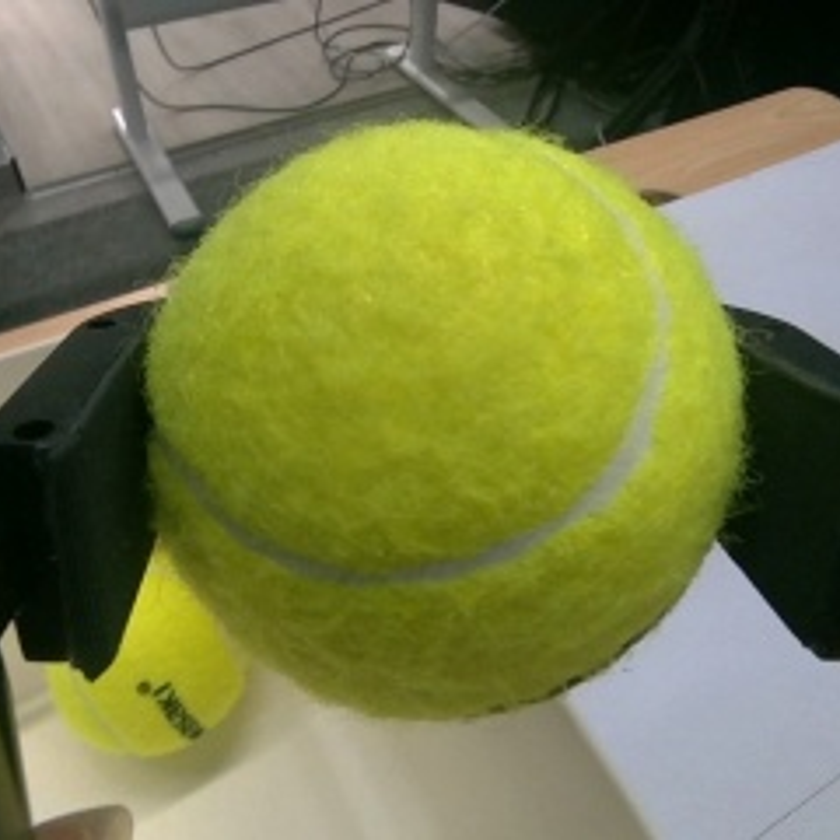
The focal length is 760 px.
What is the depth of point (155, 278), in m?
1.488
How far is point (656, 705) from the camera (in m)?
0.282
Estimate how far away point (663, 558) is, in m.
0.079
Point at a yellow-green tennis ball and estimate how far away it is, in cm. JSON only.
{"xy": [442, 358], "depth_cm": 7.4}
